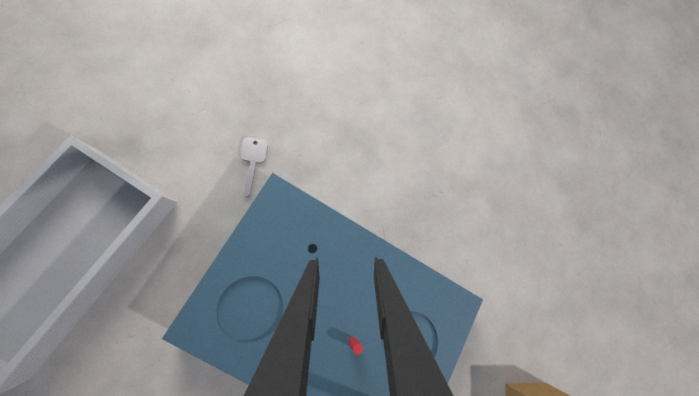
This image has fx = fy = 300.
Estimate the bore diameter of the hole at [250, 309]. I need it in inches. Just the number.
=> 2
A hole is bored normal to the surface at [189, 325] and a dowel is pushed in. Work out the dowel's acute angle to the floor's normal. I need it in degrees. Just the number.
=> 0
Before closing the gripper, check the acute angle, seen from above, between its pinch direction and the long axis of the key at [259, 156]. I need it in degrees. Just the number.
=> 83
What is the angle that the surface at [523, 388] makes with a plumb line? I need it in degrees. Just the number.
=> 0
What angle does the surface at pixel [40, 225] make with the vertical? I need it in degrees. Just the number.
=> 90
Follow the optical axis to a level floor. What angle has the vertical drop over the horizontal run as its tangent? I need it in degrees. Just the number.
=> 76
